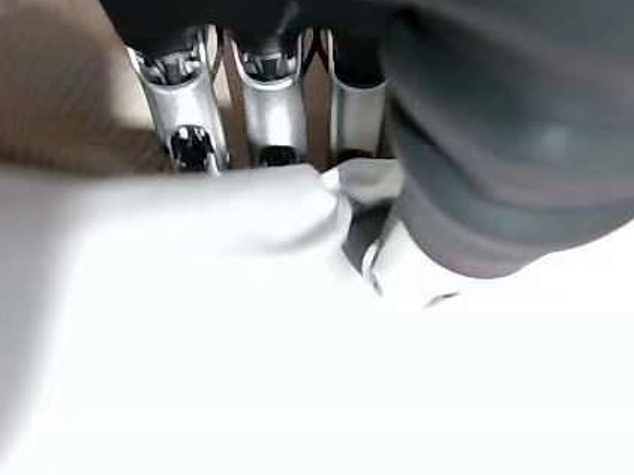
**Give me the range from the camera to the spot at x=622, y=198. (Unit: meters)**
It's roughly 0.10 meters from the lens.

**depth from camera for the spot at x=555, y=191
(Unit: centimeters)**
Somewhere near 9 centimeters.

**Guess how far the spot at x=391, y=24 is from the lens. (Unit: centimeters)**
8 centimeters from the camera.

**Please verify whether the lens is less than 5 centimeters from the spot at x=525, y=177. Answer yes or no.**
no

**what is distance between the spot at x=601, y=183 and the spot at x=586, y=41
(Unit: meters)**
~0.03 meters

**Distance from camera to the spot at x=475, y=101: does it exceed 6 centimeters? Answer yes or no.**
yes

